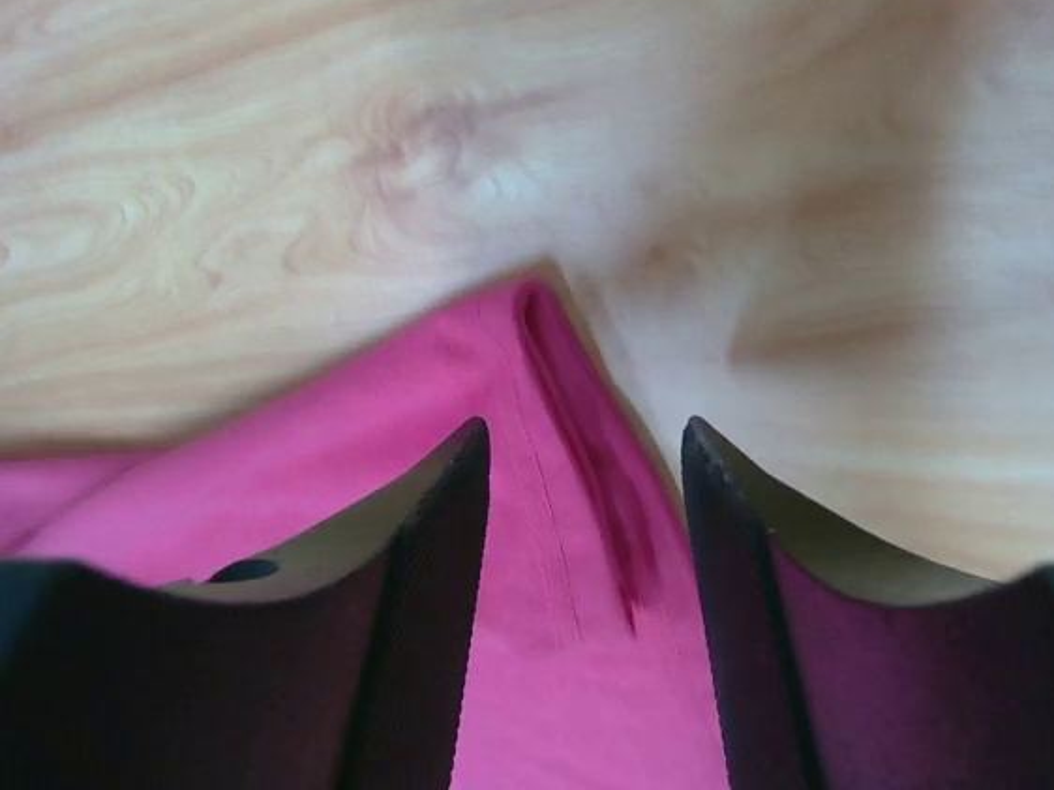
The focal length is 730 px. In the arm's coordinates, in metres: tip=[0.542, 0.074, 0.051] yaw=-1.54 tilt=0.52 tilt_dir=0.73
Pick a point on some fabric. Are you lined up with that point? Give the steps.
Fabric: pixel (589, 685)
Spot straight below the gripper: (624, 377)
Offset right in the picture: about -0.012 m
Offset up in the picture: about -0.119 m
Picture right, in the arm's axes = (cos(yaw), sin(yaw)) = (cos(-1.54), sin(-1.54)) = (0.031, -1.000)
Picture up, in the arm's axes = (-sin(yaw), cos(yaw)) = (1.000, 0.031)
Move = offset right * picture right + offset up * picture up = -0.012 * (0.031, -1.000) + (-0.119) * (1.000, 0.031) = (-0.119, 0.008) m
Goal = tip + move = (0.542, 0.074) + (-0.119, 0.008) = (0.423, 0.082) m
Distance to move = sqrt((-0.119)^2 + 0.008^2) = 0.119 m
Lined up (within 0.02 m)? 0.119 >= 0.02, so no
